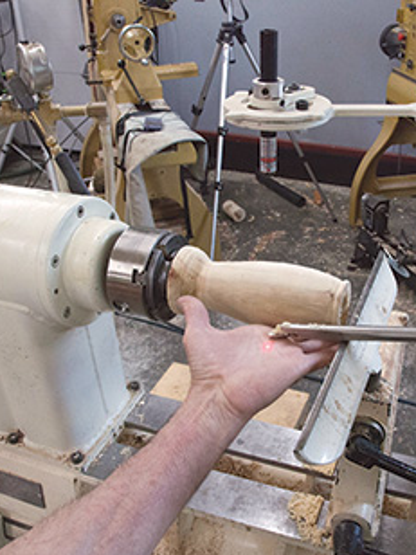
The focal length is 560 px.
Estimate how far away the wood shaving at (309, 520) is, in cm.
93.5
